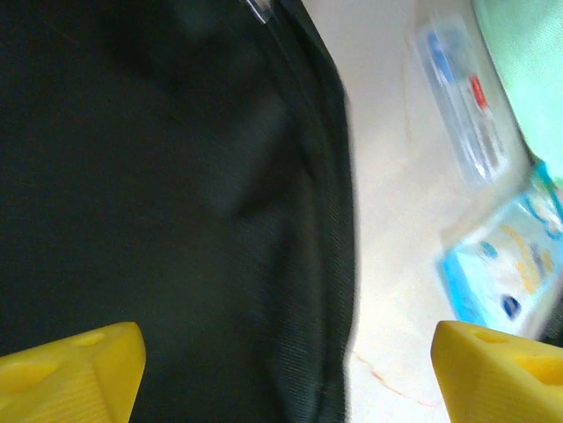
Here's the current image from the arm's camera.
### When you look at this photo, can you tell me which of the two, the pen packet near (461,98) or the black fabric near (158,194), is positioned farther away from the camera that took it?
the pen packet

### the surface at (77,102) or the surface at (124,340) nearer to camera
the surface at (124,340)

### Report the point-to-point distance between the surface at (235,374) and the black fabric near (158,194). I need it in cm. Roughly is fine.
about 9 centimeters

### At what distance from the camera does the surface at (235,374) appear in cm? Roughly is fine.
about 16 centimeters

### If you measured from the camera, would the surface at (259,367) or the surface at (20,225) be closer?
the surface at (20,225)

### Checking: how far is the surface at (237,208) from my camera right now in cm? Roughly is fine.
about 17 centimeters

